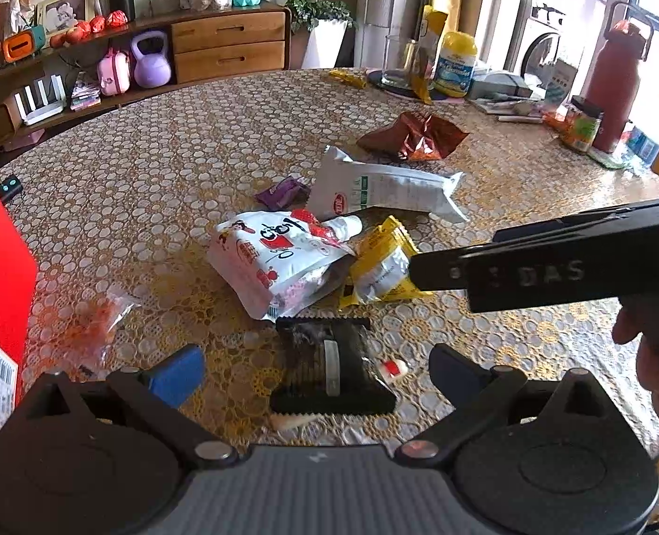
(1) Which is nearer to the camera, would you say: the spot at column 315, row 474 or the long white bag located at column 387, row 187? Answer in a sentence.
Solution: The spot at column 315, row 474 and the long white bag located at column 387, row 187 differ in depth, and the closer of them is the spot at column 315, row 474.
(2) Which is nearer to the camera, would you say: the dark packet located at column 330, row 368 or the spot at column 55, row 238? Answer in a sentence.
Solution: The dark packet located at column 330, row 368 and the spot at column 55, row 238 differ in depth, and the closer of them is the dark packet located at column 330, row 368.
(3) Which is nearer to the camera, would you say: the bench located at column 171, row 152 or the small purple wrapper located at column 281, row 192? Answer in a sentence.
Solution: The bench located at column 171, row 152 and the small purple wrapper located at column 281, row 192 differ in depth, and the closer of them is the small purple wrapper.
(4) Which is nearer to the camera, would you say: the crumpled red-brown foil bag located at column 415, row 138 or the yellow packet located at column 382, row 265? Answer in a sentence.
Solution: The crumpled red-brown foil bag located at column 415, row 138 and the yellow packet located at column 382, row 265 differ in depth, and the closer of them is the yellow packet.
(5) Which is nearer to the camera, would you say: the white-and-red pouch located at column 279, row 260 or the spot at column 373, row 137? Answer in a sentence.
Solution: The white-and-red pouch located at column 279, row 260 and the spot at column 373, row 137 differ in depth, and the closer of them is the white-and-red pouch located at column 279, row 260.
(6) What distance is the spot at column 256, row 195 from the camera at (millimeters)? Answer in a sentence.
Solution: The range from the camera to the spot at column 256, row 195 is 295mm.
